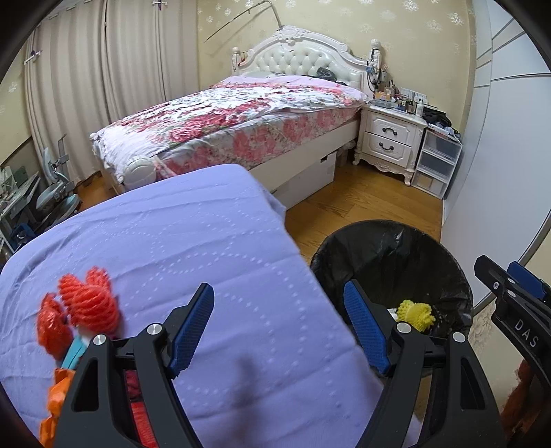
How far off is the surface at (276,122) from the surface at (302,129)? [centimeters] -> ~20.9cm
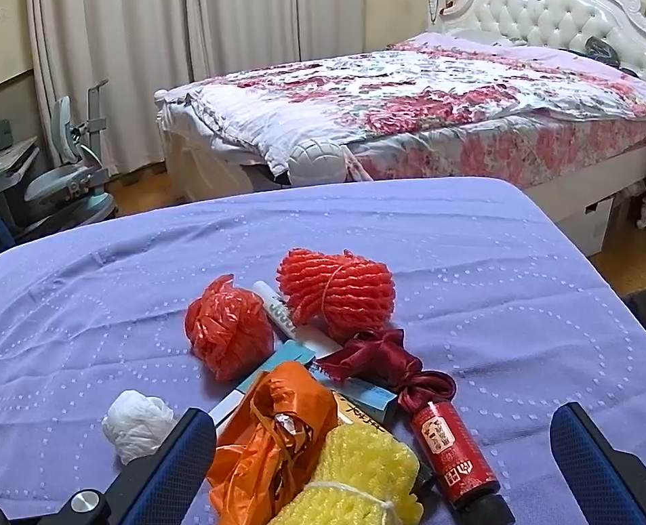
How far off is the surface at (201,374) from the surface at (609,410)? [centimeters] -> ~24.9cm
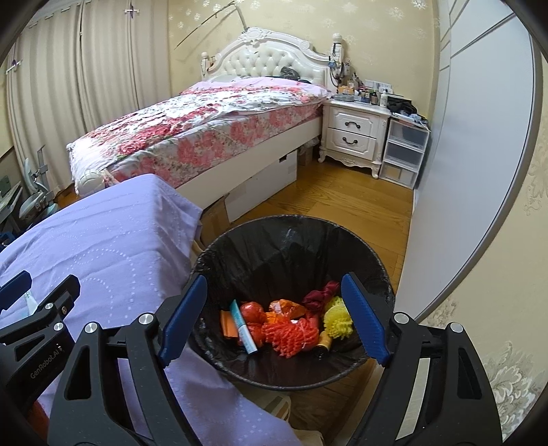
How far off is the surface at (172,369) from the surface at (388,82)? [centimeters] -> ~212.4cm
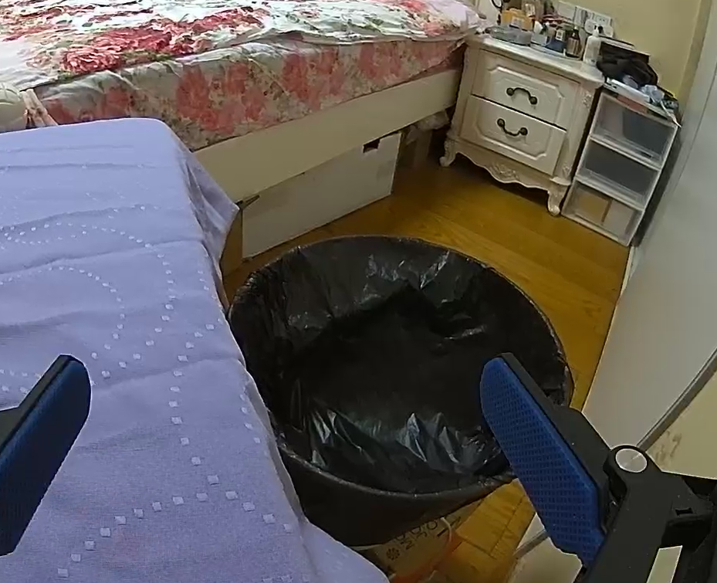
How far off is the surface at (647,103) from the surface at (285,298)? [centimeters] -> ~156.3cm
